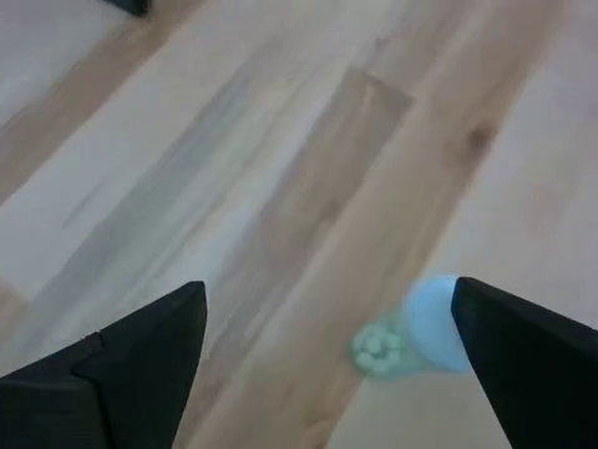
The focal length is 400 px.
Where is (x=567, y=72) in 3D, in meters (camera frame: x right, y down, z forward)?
(0.146, -0.082, 0.220)

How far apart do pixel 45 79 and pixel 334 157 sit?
0.506 feet

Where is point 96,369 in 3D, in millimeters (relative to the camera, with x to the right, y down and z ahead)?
(-31, 22, 60)

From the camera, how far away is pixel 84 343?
0.226 ft

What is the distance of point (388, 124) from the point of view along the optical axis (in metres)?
0.204

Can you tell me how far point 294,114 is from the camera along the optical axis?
20.3cm

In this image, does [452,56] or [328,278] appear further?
[452,56]

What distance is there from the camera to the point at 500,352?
0.087m

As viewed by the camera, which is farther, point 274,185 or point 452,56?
point 452,56

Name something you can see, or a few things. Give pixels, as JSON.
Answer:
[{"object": "small green bottle", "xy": [414, 343]}]

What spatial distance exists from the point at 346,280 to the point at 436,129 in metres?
0.091

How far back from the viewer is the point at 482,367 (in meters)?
0.094

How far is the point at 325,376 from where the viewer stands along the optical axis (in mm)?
163

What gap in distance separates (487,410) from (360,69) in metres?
0.172

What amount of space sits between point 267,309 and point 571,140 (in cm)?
17.5

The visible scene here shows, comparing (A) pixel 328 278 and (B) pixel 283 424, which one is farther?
(A) pixel 328 278

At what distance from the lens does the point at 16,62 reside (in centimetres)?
20.7

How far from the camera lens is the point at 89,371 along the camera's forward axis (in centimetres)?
6.0
